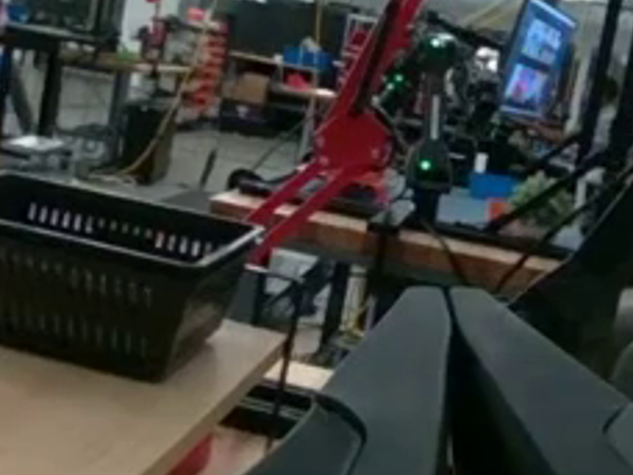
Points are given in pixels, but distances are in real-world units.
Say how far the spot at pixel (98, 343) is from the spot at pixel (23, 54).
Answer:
4.83 m
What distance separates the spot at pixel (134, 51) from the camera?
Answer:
4.83 m
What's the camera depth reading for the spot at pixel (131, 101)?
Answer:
4.86 m
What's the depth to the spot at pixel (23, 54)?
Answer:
4.89 m
